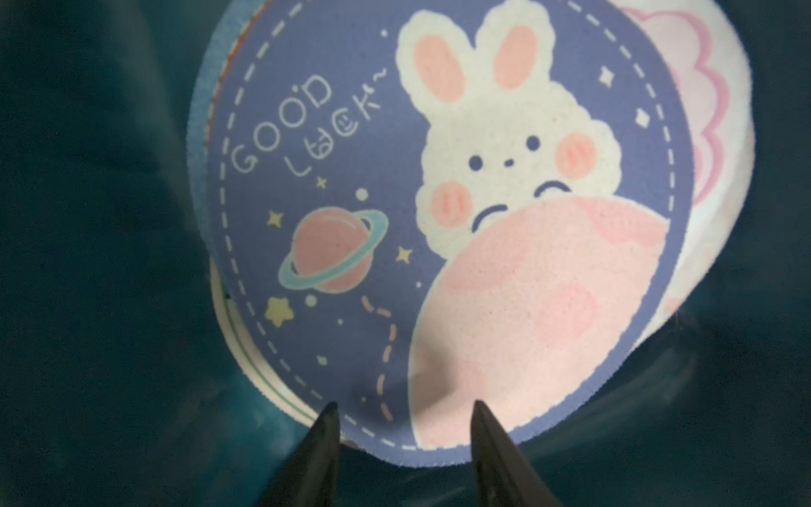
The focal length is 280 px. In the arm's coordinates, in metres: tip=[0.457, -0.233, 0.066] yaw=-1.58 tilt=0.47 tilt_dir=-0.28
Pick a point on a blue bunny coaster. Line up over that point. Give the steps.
Blue bunny coaster: pixel (438, 220)
Going straight down, the gripper lands at: (400, 393)
Offset right in the picture ≈ 0.013 m
Offset up in the picture ≈ 0.061 m
Picture right, in the arm's axes = (cos(yaw), sin(yaw)) = (cos(-1.58), sin(-1.58)) = (-0.009, -1.000)
Picture up, in the arm's axes = (-sin(yaw), cos(yaw)) = (1.000, -0.009)
Move = offset right * picture right + offset up * picture up = 0.013 * (-0.009, -1.000) + 0.061 * (1.000, -0.009) = (0.061, -0.014) m
Target = tip + move = (0.457, -0.233) + (0.061, -0.014) = (0.518, -0.247) m
Distance to move = sqrt(0.061^2 + (-0.014)^2) = 0.063 m
Already lined up (within 0.02 m)? 0.063 >= 0.02, so no
